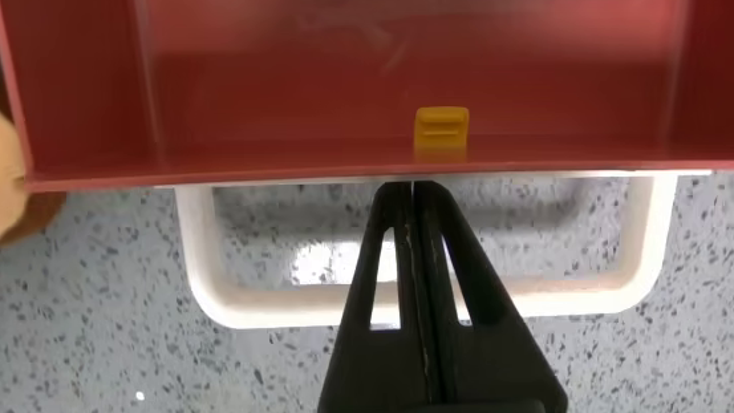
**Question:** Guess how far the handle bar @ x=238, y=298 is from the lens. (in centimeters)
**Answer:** 17.2 centimeters

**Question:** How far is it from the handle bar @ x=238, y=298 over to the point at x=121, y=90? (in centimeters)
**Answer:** 8.5 centimeters

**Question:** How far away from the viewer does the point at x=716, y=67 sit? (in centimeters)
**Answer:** 13.7 centimeters

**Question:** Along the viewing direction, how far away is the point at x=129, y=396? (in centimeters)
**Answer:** 18.8 centimeters

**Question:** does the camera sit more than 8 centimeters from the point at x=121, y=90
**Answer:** yep

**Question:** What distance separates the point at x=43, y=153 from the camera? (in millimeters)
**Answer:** 108 millimeters

